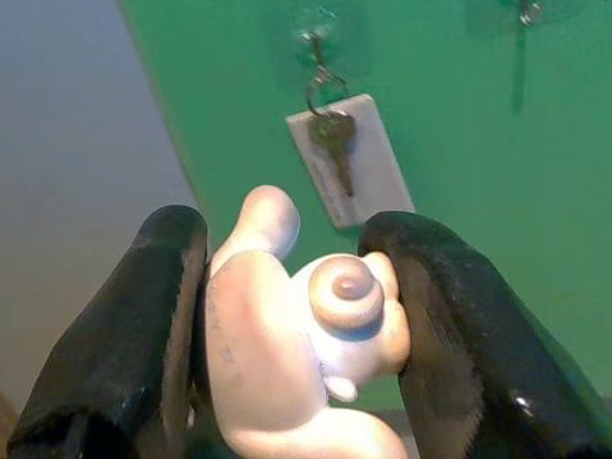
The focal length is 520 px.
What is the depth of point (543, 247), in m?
0.306
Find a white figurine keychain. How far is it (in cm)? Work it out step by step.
Pixel: (304, 338)
Endpoints: (206, 337), (407, 339)
Apparent span = √((407 − 206)² + (339 − 337)²) = 201 px
Physical span ≈ 3.1 cm
Depth = focal length × physical span / apparent span = 520 × 3.1 / 201 = 8.0 cm
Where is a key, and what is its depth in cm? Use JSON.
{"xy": [332, 128], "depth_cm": 27.5}
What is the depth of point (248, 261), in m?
0.084
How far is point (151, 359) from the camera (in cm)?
6.1
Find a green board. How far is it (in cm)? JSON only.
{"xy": [523, 134], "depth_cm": 27.4}
